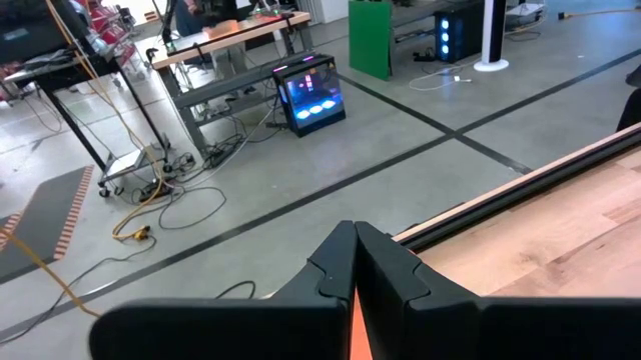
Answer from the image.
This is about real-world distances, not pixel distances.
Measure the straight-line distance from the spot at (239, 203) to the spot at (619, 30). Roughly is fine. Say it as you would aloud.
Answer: three hundred seventy-eight centimetres
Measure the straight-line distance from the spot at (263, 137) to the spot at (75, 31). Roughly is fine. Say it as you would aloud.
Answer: one hundred forty-seven centimetres
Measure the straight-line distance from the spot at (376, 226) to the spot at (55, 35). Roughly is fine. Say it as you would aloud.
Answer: two hundred forty-one centimetres
